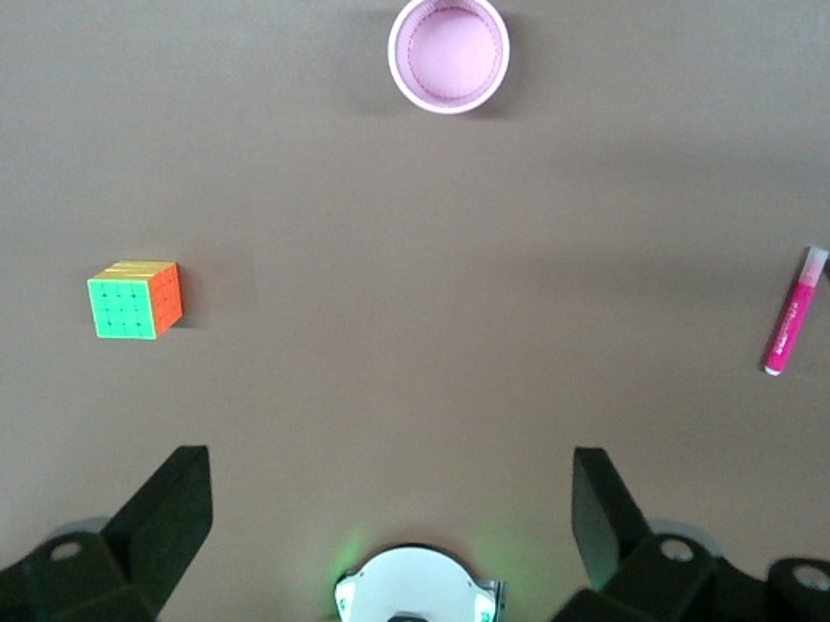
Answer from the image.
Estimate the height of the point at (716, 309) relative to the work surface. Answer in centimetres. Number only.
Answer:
0.0
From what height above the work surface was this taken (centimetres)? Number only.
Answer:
57.3
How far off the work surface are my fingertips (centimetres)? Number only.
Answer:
43.6
